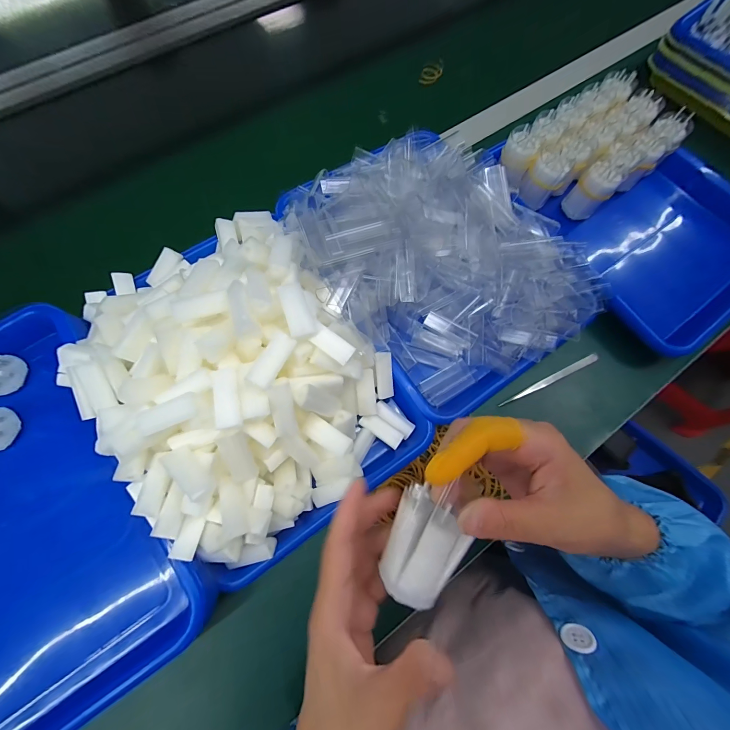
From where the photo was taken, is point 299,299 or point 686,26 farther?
point 686,26

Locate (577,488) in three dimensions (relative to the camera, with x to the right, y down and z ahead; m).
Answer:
(0.123, 0.072, 0.188)

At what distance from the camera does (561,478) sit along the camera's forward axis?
0.618 feet

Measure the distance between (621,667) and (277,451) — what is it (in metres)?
0.268

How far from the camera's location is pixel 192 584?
0.249 metres

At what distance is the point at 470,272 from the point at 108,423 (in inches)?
14.10

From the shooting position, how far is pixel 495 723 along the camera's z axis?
0.631ft

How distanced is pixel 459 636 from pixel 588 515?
165mm

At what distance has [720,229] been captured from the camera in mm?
435

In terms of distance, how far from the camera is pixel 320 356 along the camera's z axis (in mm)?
274

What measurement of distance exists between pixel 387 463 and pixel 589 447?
0.241 metres

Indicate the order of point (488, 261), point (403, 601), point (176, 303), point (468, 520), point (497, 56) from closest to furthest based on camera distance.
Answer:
1. point (468, 520)
2. point (403, 601)
3. point (176, 303)
4. point (488, 261)
5. point (497, 56)

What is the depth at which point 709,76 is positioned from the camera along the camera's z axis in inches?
19.53

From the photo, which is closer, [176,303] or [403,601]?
[403,601]

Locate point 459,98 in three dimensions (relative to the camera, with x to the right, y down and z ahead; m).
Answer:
(0.161, -0.455, 0.551)

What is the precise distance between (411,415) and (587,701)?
222 mm

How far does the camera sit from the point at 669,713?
0.550 feet

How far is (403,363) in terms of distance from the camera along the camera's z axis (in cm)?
35.0

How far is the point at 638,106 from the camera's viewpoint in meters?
0.413

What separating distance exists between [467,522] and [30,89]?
928 mm

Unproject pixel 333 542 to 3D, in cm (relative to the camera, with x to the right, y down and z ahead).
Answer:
(-2.1, 11.6, 21.1)

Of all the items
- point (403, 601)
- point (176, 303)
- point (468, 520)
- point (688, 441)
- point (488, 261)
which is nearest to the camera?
point (468, 520)

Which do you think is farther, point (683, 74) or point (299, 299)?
point (683, 74)
